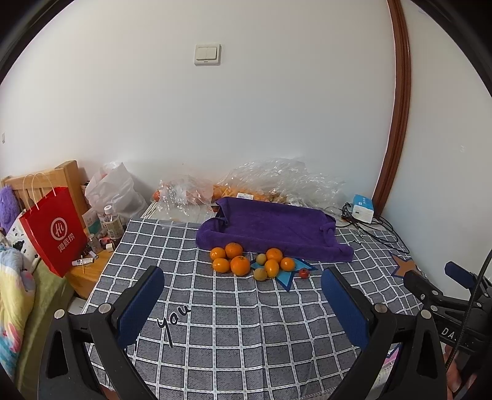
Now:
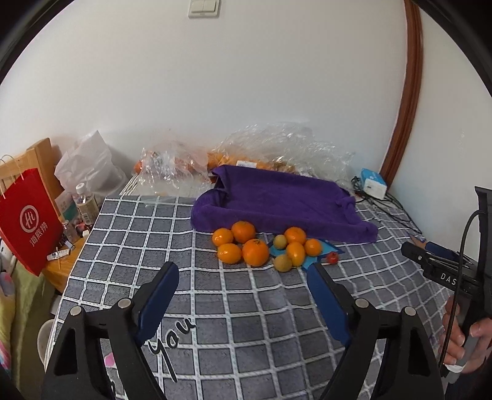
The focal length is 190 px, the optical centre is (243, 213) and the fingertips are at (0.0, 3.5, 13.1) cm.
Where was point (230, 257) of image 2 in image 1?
[221, 268]
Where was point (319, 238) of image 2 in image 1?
[296, 257]
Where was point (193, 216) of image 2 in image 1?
[197, 238]
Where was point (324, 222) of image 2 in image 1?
[303, 244]
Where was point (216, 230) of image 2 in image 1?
[213, 249]
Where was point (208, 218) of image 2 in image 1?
[208, 239]
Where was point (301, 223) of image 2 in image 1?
[282, 245]
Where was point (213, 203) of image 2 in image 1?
[213, 229]
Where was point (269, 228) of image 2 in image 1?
[254, 249]
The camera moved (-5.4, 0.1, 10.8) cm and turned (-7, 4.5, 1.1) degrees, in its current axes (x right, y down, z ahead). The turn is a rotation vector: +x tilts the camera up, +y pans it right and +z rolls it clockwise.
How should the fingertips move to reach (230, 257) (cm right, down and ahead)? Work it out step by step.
Match in image 1: (221, 268)
Lens distortion: small
With the camera's turn undone = (221, 268) rotated by (7, -4.5, -1.1) degrees = (207, 245)
Parallax in x = 207 - 230 = -23 px
Pixels from centre = 207 - 243 = -36 px
Depth = (focal length × move right - pixels from centre × move ahead) / parallax = (190 × (-5.4) - (-36) × 10.8) / (-23) = (-1026 - (-388.8)) / (-23) = -637.2 / (-23) = 27.7 cm
Right of the camera ≈ -1.8 cm
Down from the camera ≈ 6.6 cm
Offset = (right, down, depth) - fingertips = (-1.8, 6.6, 27.7) - (0.0, 3.5, 13.1) = (-1.8, 3.1, 14.6) cm
Between the fingers? no
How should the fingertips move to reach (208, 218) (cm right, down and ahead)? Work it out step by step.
Match in image 1: (208, 239)
Lens distortion: small
With the camera's turn undone = (208, 239) rotated by (7, -4.5, -1.1) degrees = (193, 217)
Parallax in x = 193 - 208 = -15 px
Pixels from centre = 193 - 243 = -50 px
Depth = (focal length × move right - pixels from centre × move ahead) / parallax = (190 × (-5.4) - (-50) × 10.8) / (-15) = (-1026 - (-540)) / (-15) = -486 / (-15) = 32.4 cm
Right of the camera = (x - centre x) × depth / focal length = (208 - 243) × 32.4 / 190 = -6.0 cm
Down from the camera = (y - centre y) × depth / focal length = (218 - 213) × 32.4 / 190 = 0.9 cm
Offset = (right, down, depth) - fingertips = (-6.0, 0.9, 32.4) - (0.0, 3.5, 13.1) = (-6.0, -2.6, 19.3) cm
Between the fingers? no
